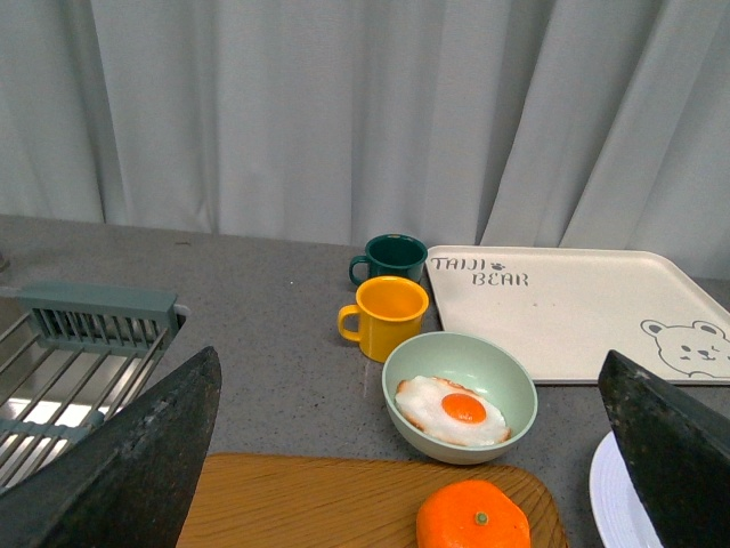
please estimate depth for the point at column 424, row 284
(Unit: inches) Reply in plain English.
Relative to the camera, the point at column 424, row 284 sits at a depth of 24.5 inches.
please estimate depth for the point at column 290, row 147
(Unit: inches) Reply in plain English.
Relative to the camera, the point at column 290, row 147 sits at a depth of 24.5 inches.
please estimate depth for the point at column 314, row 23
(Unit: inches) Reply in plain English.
Relative to the camera, the point at column 314, row 23 sits at a depth of 21.0 inches.
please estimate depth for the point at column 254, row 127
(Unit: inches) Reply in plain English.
Relative to the camera, the point at column 254, row 127 sits at a depth of 24.1 inches.
